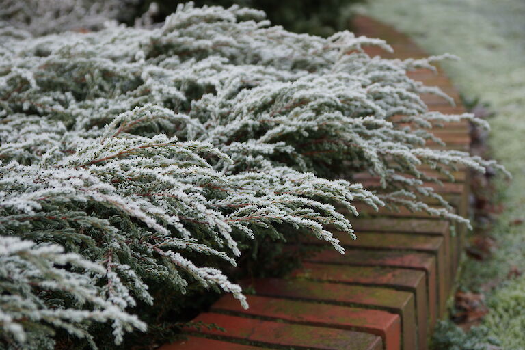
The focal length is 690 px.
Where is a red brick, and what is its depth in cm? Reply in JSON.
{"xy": [392, 261], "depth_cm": 109.7}
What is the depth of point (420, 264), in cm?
107.6
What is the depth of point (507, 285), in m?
1.228
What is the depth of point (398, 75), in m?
1.178
